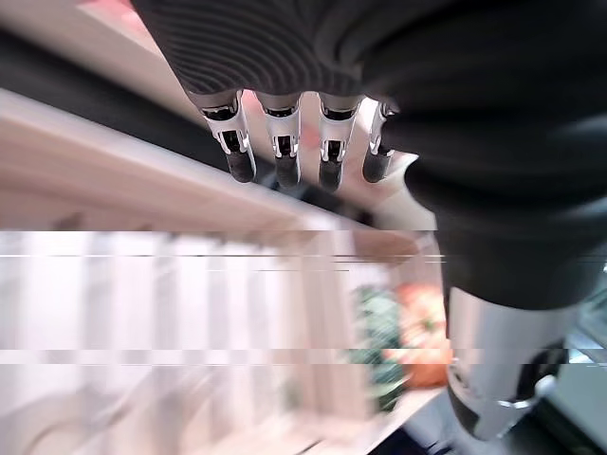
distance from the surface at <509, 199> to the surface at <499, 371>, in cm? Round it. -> Somewhere around 14 cm.
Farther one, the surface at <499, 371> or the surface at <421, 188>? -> Probably the surface at <499, 371>.
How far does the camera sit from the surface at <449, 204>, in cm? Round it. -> Approximately 8 cm.
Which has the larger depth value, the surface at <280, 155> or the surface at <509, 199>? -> I think the surface at <280, 155>.
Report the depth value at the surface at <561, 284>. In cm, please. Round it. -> It's about 9 cm away.
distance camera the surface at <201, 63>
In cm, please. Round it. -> Looks like 8 cm.
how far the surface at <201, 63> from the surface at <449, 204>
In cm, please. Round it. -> Straight line: 7 cm.
